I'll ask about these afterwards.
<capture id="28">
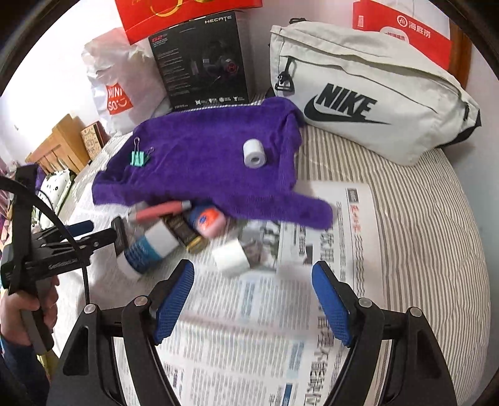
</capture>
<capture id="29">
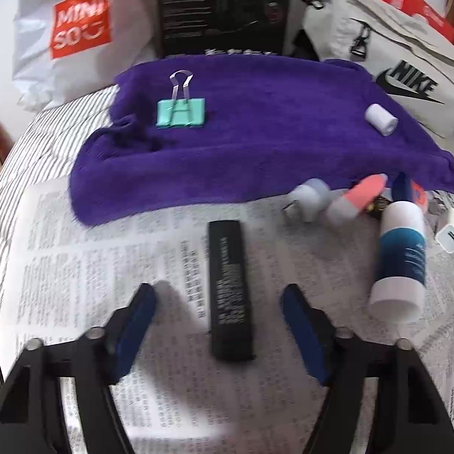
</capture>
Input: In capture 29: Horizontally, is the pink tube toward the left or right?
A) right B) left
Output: A
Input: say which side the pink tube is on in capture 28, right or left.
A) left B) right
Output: A
